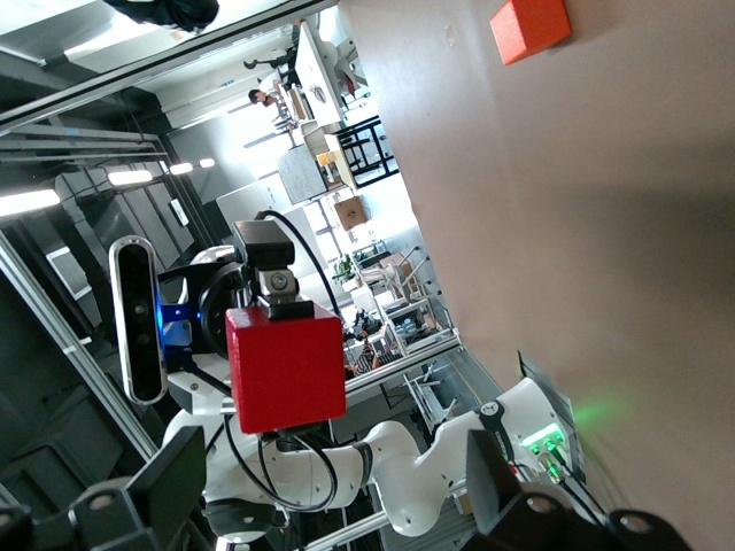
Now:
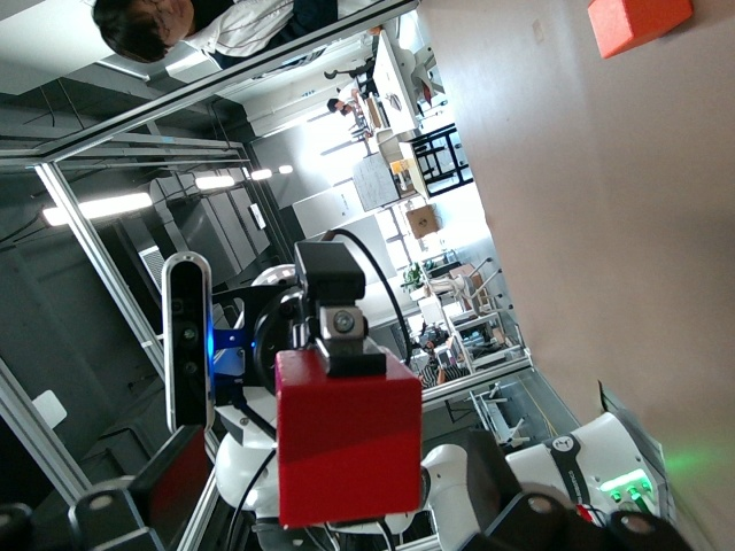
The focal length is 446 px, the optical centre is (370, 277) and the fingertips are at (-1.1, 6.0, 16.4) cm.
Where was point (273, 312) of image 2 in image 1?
[215, 285]
